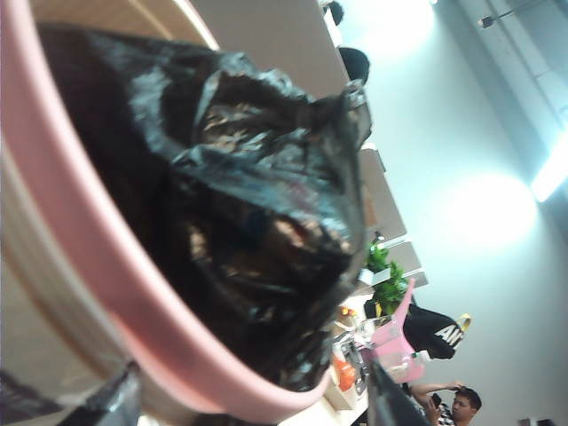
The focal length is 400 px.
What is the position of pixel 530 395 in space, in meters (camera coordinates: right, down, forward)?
(2.506, 1.904, 4.238)

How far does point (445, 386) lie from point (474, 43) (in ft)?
14.24

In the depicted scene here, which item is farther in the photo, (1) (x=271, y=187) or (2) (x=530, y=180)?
(2) (x=530, y=180)

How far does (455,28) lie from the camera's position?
5.46m

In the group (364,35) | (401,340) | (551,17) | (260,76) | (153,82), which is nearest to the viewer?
(153,82)

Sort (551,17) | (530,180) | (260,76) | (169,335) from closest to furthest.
(169,335), (260,76), (551,17), (530,180)

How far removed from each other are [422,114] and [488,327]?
8.929 feet

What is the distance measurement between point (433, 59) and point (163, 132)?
19.733ft

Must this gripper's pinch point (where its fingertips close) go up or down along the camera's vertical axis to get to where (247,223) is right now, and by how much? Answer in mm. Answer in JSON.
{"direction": "up", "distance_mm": 35}

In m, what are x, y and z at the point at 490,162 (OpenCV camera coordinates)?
(2.418, -0.625, 4.926)

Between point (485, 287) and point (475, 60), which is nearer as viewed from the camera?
point (485, 287)

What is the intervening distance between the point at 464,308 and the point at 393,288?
3.57 meters

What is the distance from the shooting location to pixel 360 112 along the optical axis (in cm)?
24.7

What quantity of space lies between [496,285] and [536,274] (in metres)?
0.44

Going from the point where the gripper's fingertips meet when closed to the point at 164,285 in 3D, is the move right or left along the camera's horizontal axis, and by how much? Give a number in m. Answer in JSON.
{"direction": "left", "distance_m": 0.023}

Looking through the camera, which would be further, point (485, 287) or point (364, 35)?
point (364, 35)

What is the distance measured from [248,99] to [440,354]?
202.2 centimetres

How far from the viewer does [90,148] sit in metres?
0.13

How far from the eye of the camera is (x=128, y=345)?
0.10 meters

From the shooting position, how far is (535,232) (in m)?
4.63

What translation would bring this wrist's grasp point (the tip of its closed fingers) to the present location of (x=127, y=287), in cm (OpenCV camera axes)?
(-3.1, -2.0, 0.4)

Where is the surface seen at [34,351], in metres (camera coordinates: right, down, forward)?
(-0.080, 0.043, 0.125)

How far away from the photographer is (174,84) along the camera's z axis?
0.472 feet

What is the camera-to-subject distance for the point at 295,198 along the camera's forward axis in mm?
153

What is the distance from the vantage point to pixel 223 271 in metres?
0.14

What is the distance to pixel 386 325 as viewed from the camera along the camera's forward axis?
1.33 m

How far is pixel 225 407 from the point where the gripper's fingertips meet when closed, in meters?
0.04
